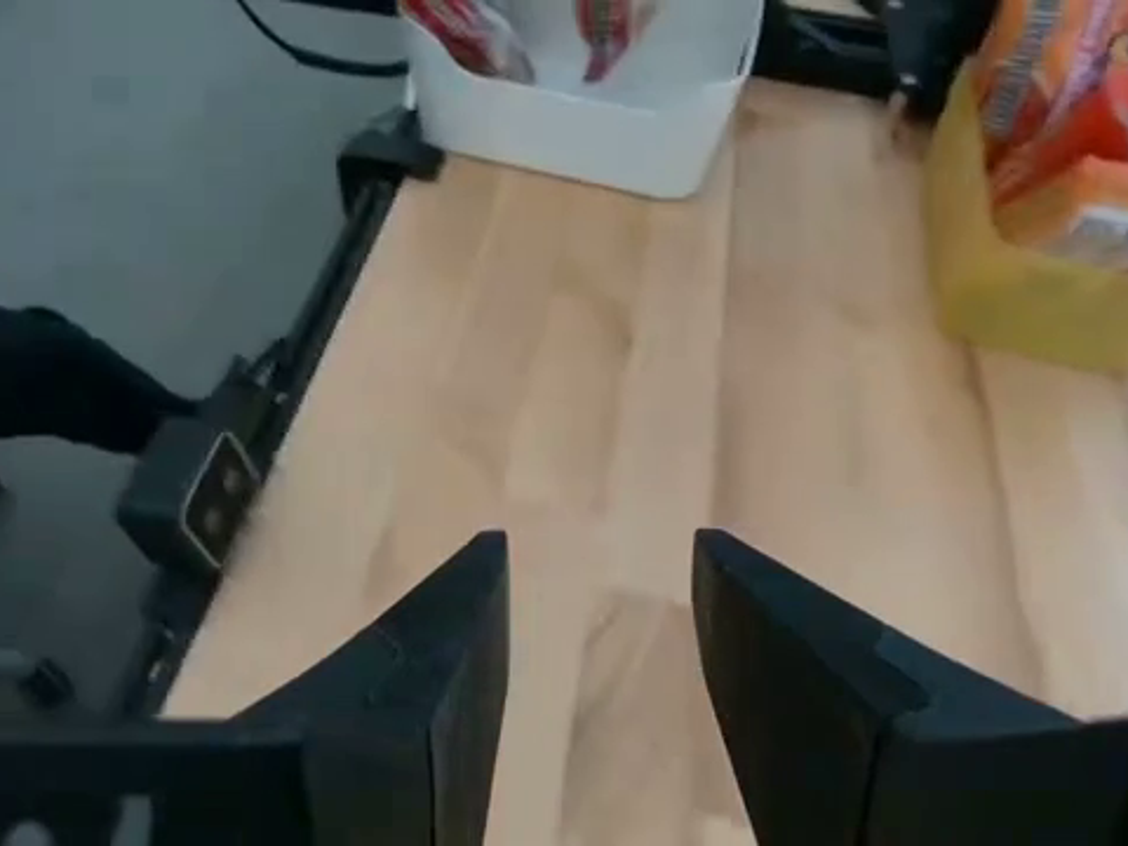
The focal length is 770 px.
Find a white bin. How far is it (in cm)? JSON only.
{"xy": [623, 132], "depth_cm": 43.7}
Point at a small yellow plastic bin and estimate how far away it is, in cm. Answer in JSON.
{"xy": [1077, 316], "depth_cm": 37.2}
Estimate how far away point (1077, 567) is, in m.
0.34
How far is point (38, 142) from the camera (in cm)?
170.4
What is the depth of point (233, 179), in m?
1.67
